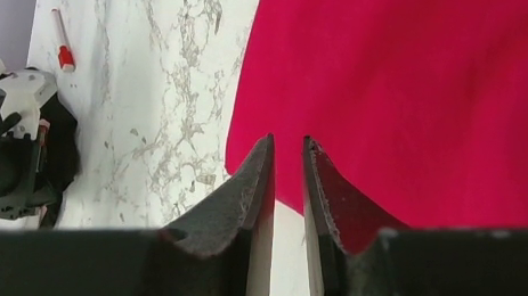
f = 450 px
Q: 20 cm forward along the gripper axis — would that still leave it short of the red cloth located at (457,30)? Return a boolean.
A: false
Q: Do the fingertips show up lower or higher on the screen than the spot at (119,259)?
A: higher
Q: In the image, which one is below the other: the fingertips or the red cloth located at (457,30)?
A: the fingertips
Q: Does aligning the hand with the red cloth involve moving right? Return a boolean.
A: true
